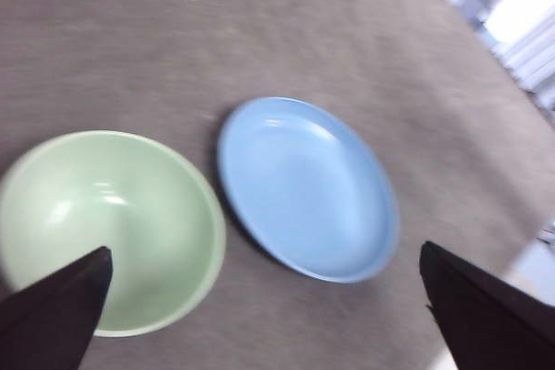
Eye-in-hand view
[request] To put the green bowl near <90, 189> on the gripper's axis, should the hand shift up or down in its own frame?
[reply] down
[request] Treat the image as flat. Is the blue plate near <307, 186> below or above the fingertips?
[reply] above
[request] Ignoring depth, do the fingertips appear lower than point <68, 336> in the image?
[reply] no
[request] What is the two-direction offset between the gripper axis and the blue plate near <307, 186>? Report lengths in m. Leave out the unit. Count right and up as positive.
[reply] (0.040, -0.109)
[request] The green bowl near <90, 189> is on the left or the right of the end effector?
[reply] left
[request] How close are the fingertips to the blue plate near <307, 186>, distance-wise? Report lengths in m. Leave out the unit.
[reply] 0.309
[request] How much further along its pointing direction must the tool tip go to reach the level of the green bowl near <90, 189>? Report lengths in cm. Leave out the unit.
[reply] 17.7
